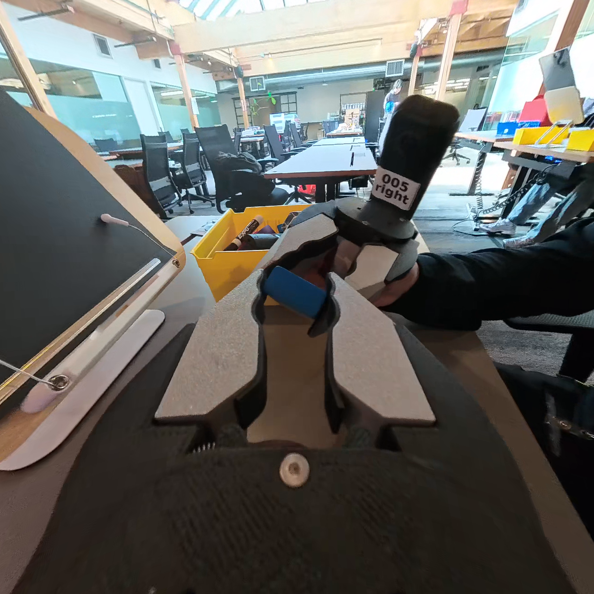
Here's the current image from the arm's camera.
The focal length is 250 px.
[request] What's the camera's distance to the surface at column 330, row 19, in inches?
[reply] 191.9 in.
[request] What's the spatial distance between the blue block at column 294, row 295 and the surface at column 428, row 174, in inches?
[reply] 6.2 in.
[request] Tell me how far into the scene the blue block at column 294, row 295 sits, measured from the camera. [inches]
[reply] 4.7 in.
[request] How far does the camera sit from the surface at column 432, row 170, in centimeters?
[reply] 19.0 cm.
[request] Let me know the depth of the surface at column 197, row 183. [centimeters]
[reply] 361.5 cm.
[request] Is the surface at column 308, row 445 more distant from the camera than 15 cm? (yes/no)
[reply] Yes.
